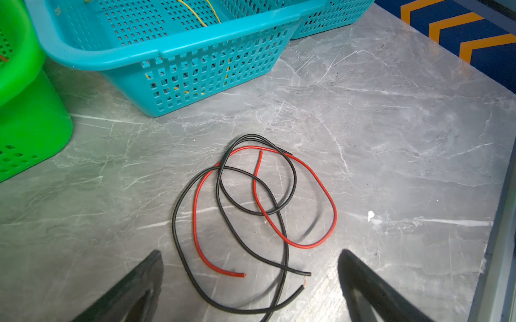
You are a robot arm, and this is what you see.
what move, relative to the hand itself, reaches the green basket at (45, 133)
Move the gripper 18.4 cm to the left, 3.4 cm up and 9.1 cm forward.
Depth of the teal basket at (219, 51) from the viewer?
Maybe 17.4 cm.
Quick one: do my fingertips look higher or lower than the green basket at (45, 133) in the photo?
In the photo, the fingertips appear lower than the green basket at (45, 133).
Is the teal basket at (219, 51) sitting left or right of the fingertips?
Left, as far as I can tell.
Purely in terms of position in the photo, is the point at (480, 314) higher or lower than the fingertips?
The point at (480, 314) is lower in the photo.
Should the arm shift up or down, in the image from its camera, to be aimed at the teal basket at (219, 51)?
Up, as the camera sees it.
